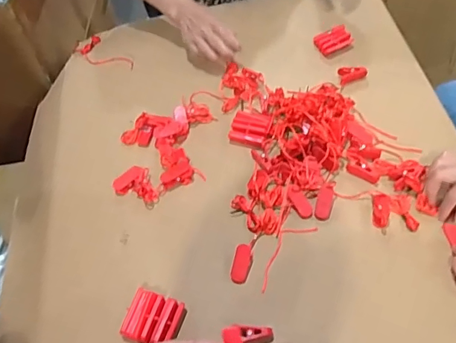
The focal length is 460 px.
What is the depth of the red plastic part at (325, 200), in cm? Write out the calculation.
Edges: (328, 184), (321, 220)
Actual size ≈ 5.1 cm
Apparent size = √((328 - 321)² + (220 - 184)²) = 37 px
Distance from the camera = focal length × actual size / apparent size = 460 × 5.1 / 37 = 63.4 cm
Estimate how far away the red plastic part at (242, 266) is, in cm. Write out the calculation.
Edges: (246, 244), (237, 284)
Actual size ≈ 5.3 cm
Apparent size = √((246 - 237)² + (284 - 244)²) = 41 px
Distance from the camera = focal length × actual size / apparent size = 460 × 5.3 / 41 = 59.5 cm
